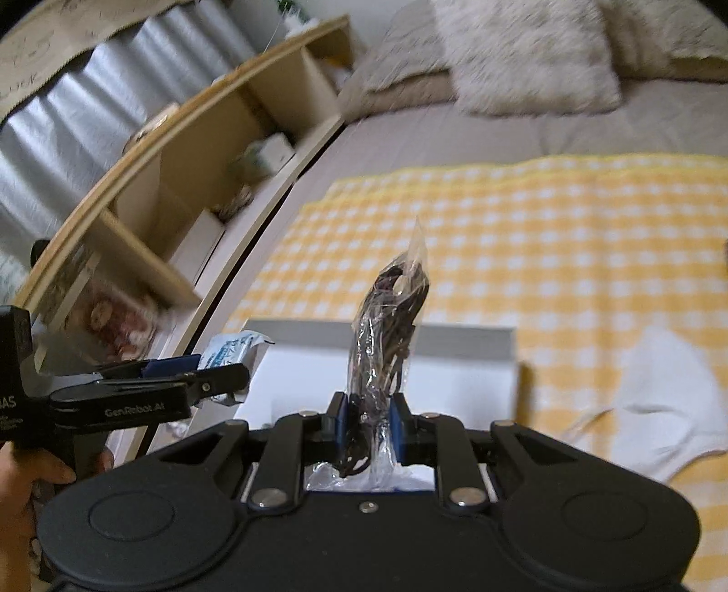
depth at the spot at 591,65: 379 millimeters
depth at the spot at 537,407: 251 millimeters
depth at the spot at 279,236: 603 millimeters
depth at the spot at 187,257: 598 millimeters
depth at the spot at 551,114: 487 millimeters
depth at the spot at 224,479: 64 millimeters
